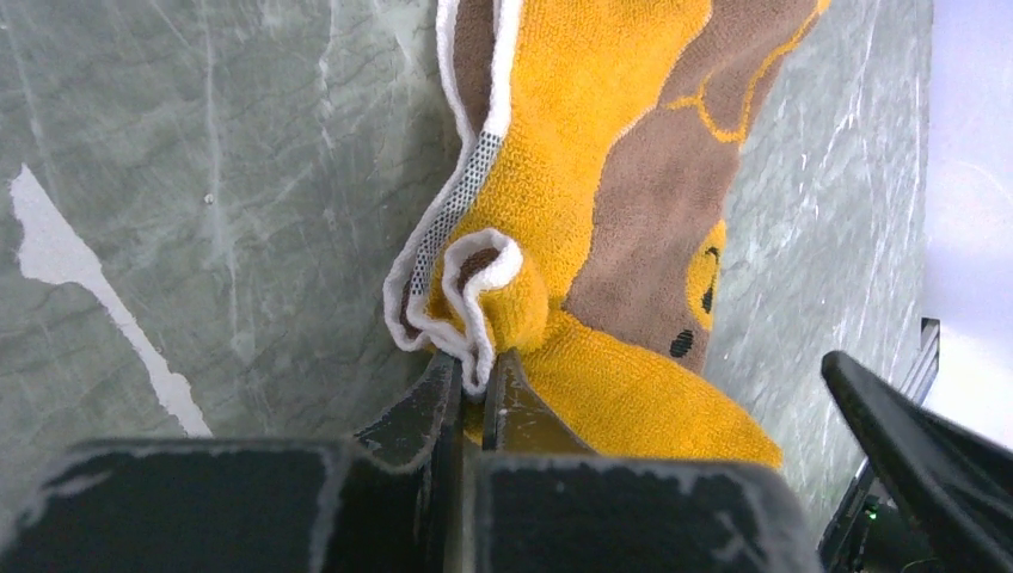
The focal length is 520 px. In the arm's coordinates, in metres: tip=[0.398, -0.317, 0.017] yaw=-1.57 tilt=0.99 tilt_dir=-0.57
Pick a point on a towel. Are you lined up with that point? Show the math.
Towel: pixel (557, 265)
Spot straight below the gripper: (460, 343)
Gap right in the picture ≈ 0.016 m
Gap up in the picture ≈ 0.024 m
Picture right, in the arm's axes = (cos(yaw), sin(yaw)) = (cos(-1.57), sin(-1.57)) = (0.001, -1.000)
Picture up, in the arm's axes = (-sin(yaw), cos(yaw)) = (1.000, 0.001)
Move = gap right × picture right + gap up × picture up = 0.016 × (0.001, -1.000) + 0.024 × (1.000, 0.001) = (0.024, -0.016) m
New position = tip + move = (0.398, -0.317) + (0.024, -0.016) = (0.422, -0.333) m
Length of the move = √(0.024² + (-0.016)²) = 0.029 m
Lined up (within 0.02 m)? 0.029 ≥ 0.02, so no
